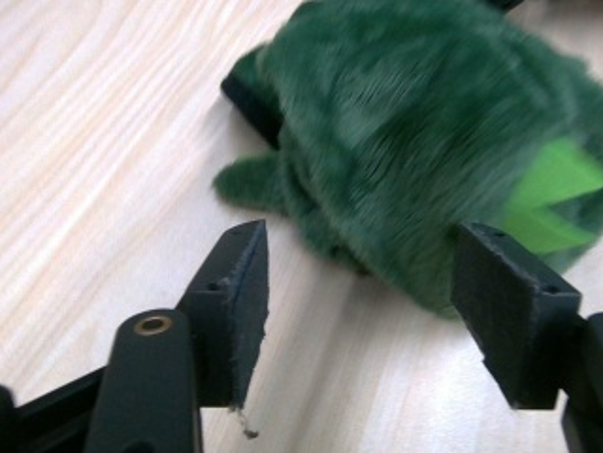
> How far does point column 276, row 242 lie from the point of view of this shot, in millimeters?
182 mm
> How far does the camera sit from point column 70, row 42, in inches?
9.0 in
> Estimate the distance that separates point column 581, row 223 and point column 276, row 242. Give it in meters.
0.117 m
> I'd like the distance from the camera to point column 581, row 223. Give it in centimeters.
13.3 cm
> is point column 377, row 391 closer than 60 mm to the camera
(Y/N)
N
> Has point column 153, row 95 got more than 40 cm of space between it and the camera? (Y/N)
N
